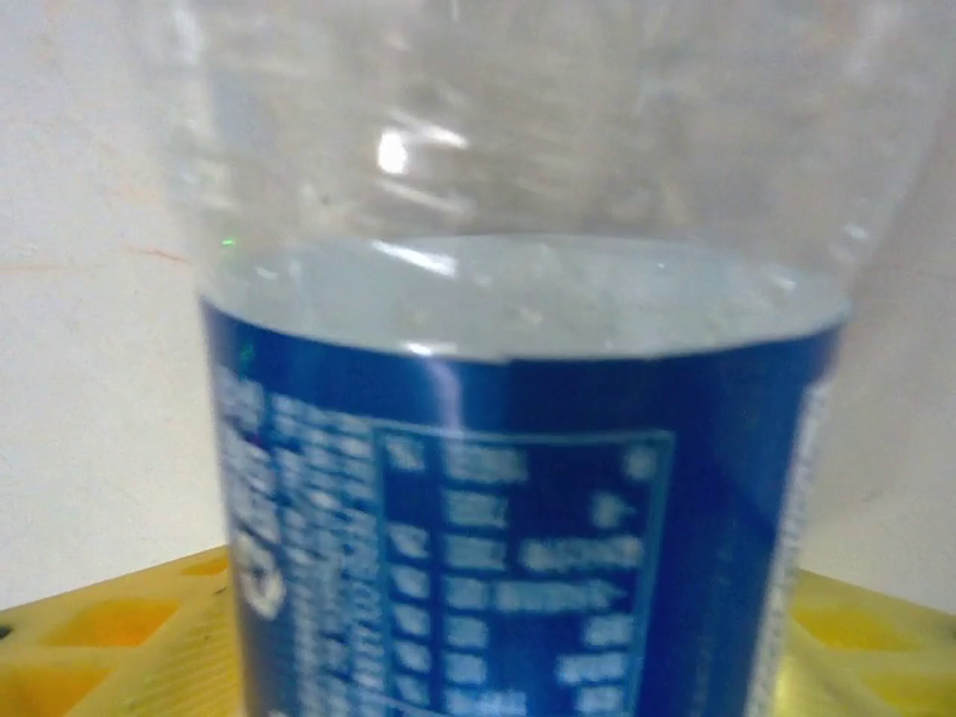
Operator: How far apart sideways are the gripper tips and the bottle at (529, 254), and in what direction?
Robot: right 0.3 in
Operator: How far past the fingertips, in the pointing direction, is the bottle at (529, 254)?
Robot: approximately 0.9 in
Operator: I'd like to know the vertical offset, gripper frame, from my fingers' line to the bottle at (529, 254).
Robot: up 1.8 in
